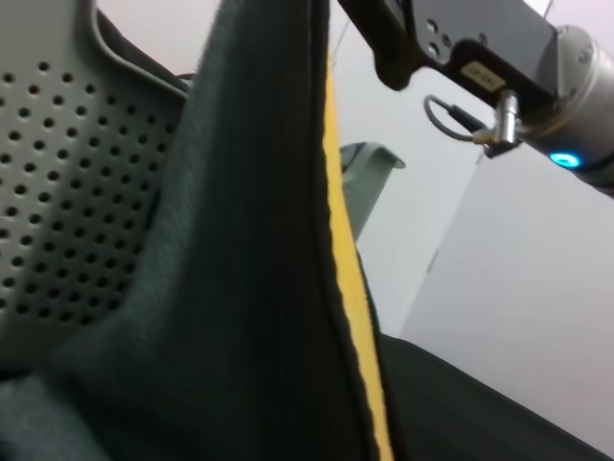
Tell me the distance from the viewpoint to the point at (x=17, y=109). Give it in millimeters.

238 mm.

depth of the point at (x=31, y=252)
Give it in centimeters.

26.0 cm.

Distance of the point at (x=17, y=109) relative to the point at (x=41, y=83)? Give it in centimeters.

1.4 cm.

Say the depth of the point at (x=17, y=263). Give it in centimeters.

26.0 cm.

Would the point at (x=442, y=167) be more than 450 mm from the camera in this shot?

Yes.

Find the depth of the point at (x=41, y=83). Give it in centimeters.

24.0 cm.

